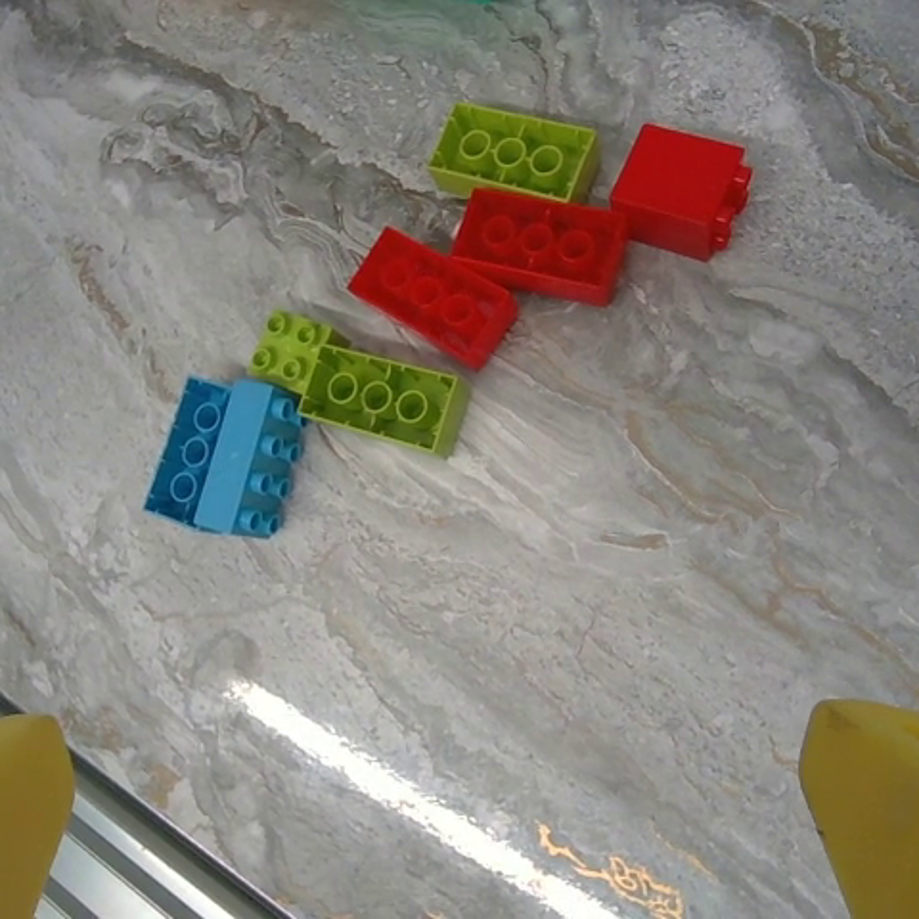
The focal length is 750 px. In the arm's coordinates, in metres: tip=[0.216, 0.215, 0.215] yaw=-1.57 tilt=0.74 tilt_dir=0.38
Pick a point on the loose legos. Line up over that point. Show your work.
Loose legos: at (464, 309)
Spot straight below the gripper: (608, 668)
Offset right in the image: about -0.044 m
Offset up in the image: about 0.141 m
Image right, in the arm's axes = (cos(yaw), sin(yaw)) = (cos(-1.57), sin(-1.57)) = (0.001, -1.000)
Image up, in the arm's axes = (-sin(yaw), cos(yaw)) = (1.000, 0.001)
Move = offset right * image right + offset up * image up = -0.044 * (0.001, -1.000) + 0.141 * (1.000, 0.001) = (0.141, 0.044) m
New position = tip + move = (0.216, 0.215) + (0.141, 0.044) = (0.357, 0.259) m
Distance to move = sqrt(0.141^2 + 0.044^2) = 0.148 m
Already lined up (within 0.02 m)? 0.148 >= 0.02, so no
